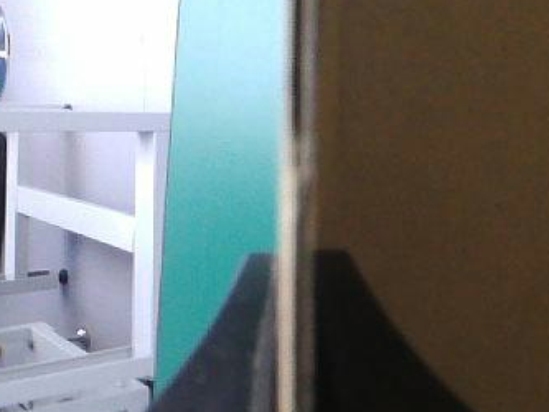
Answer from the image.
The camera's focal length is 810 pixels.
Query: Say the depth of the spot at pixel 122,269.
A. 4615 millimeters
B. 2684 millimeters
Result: B
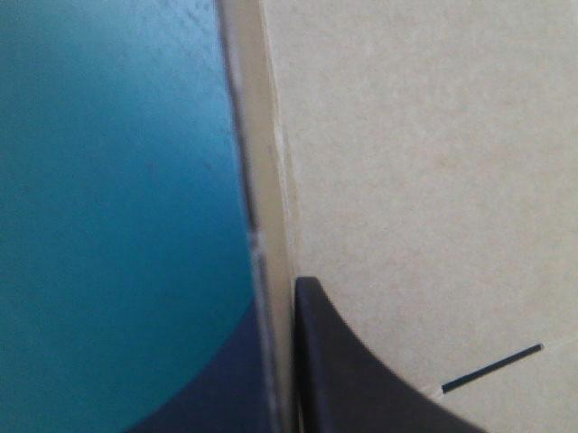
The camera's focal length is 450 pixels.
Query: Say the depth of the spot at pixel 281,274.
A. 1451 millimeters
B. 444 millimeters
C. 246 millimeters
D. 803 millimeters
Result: C
